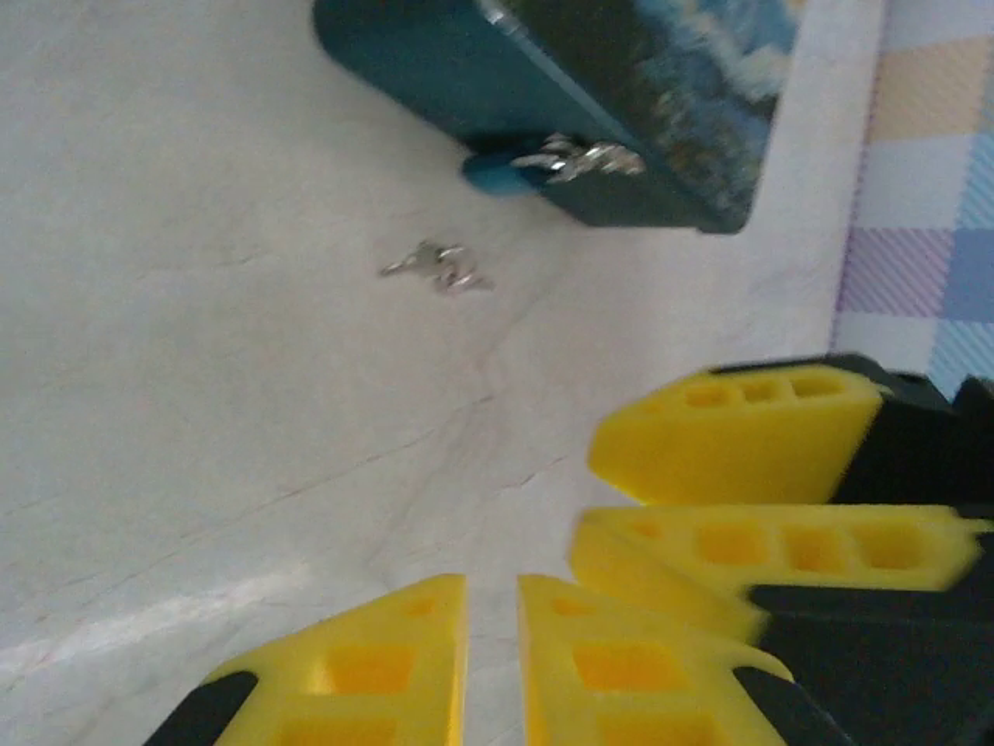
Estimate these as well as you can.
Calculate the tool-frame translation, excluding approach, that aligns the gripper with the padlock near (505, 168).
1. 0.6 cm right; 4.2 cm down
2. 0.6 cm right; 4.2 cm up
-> 2
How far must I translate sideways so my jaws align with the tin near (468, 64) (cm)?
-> 0.6 cm left
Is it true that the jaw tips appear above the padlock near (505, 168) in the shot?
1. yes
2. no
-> 2
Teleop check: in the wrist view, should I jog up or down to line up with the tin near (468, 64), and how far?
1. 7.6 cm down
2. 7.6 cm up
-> 2
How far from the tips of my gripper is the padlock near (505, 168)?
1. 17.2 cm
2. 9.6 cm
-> 1
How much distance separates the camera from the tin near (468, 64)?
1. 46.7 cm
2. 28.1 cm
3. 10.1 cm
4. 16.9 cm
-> 4
